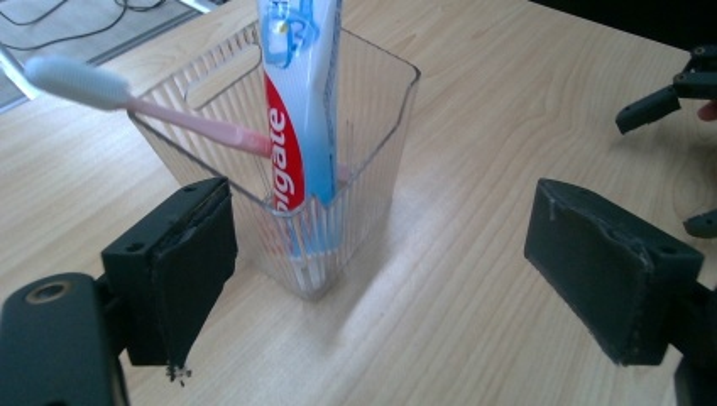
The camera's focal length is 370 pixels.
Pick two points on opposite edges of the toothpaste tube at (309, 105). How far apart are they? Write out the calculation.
Real span ≈ 3.5 cm
Edges: (269, 105), (335, 105)
Span in the image = 335 - 269 = 66 px
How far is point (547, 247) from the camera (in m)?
0.090
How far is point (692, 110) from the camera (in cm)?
32.7
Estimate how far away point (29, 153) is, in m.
0.294
